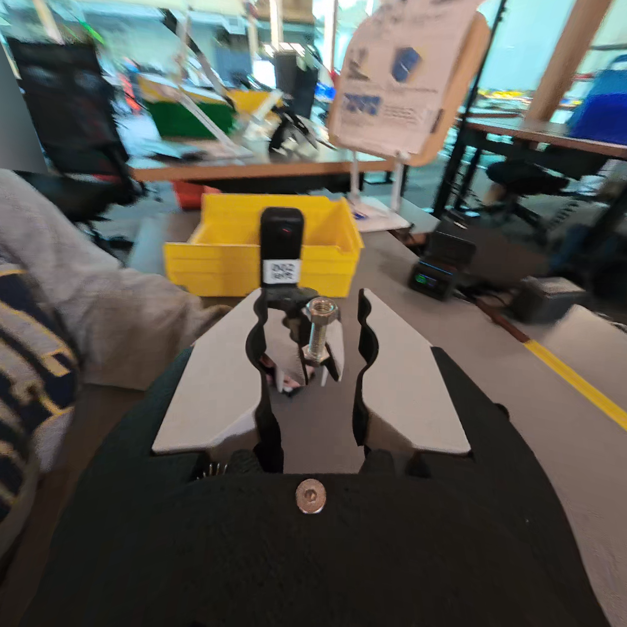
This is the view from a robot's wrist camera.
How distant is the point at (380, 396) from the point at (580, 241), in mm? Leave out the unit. 2155
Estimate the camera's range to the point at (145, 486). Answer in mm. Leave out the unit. 55
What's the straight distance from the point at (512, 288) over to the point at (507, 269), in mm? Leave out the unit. 39
